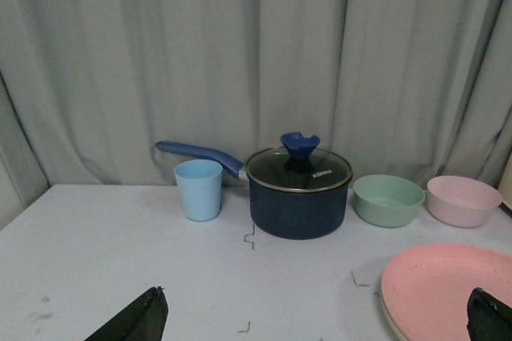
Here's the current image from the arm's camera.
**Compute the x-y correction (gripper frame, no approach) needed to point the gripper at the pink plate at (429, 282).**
19.0 centimetres to the right / 24.6 centimetres down

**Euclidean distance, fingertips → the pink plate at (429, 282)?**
42.4 centimetres

